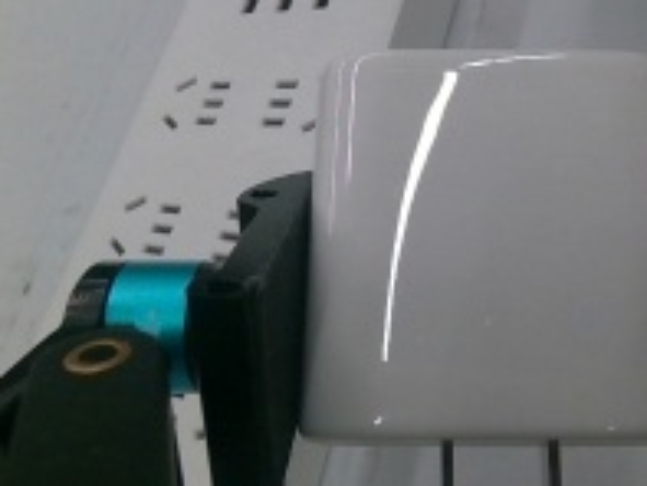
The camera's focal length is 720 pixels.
the white charger plug at [494, 270] depth (from camera) = 0.075 m
distance from camera to the strip at [274, 87] = 0.214 m
the point at [504, 353] camera range = 0.073 m
